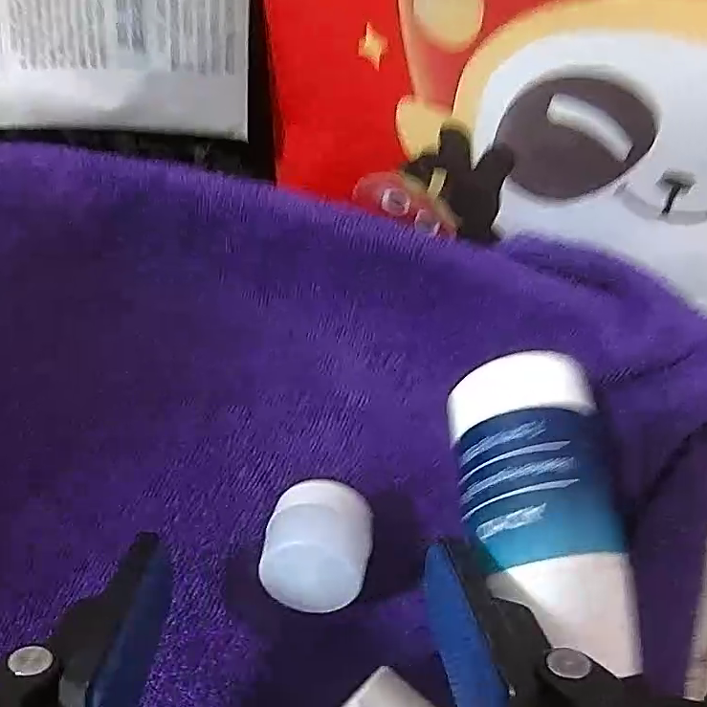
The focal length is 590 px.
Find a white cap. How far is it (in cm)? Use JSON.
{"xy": [316, 548], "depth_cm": 11.9}
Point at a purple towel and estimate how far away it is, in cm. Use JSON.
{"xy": [156, 345], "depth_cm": 17.1}
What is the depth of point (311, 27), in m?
0.129
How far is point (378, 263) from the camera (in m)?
0.155
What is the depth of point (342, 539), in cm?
11.9
